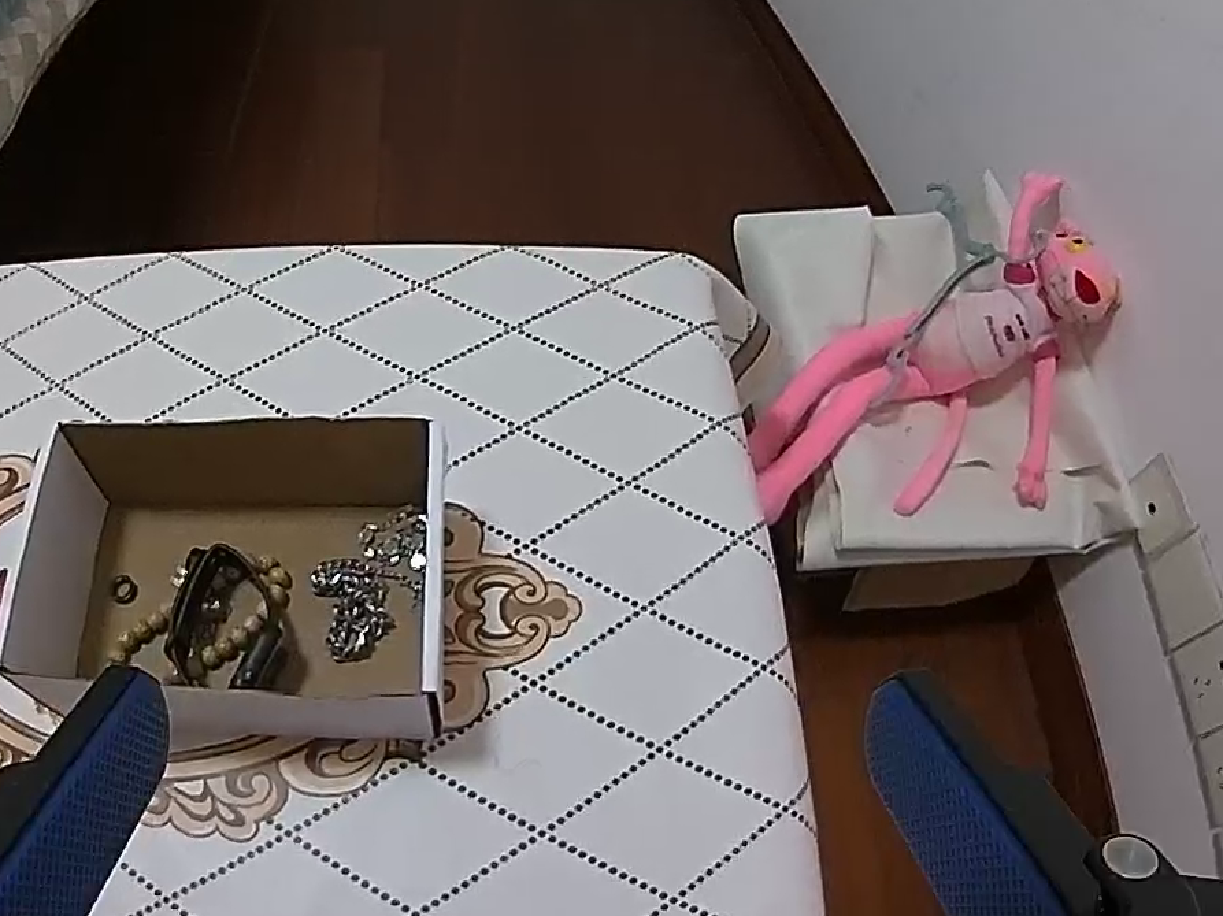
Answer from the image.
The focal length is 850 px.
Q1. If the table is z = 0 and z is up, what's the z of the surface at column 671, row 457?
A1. around 0mm

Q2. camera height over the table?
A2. around 359mm

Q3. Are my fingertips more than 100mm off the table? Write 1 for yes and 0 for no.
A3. 1

